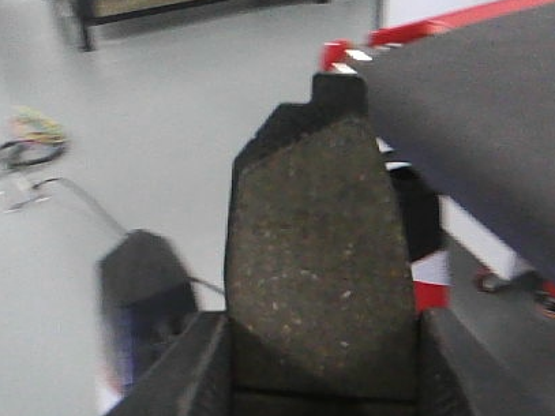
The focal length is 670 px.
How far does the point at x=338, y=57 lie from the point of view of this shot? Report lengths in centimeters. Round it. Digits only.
88
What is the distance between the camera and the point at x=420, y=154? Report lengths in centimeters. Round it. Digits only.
71
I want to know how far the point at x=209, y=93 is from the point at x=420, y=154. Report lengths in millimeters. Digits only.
1795
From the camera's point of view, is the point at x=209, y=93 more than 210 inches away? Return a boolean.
False
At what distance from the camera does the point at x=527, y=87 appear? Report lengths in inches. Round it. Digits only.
28
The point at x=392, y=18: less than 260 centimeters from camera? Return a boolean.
True
